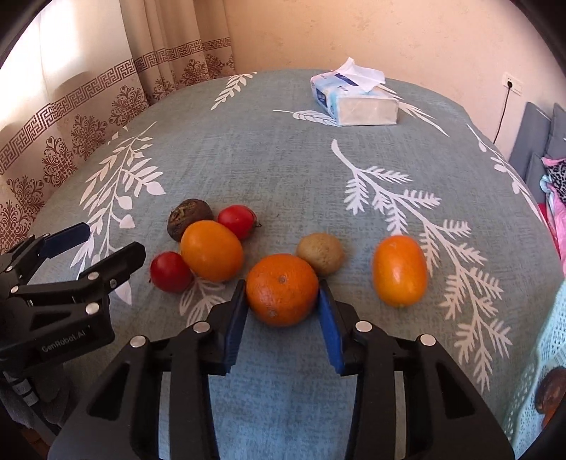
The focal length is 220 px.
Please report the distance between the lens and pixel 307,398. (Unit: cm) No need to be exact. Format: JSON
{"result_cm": 9}
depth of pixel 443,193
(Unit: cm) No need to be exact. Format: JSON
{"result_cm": 17}
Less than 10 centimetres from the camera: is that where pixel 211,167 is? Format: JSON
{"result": false}
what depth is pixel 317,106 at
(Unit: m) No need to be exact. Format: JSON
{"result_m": 0.30}
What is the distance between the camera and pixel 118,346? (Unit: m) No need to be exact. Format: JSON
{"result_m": 0.11}
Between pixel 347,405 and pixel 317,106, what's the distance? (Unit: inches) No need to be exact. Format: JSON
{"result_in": 14}
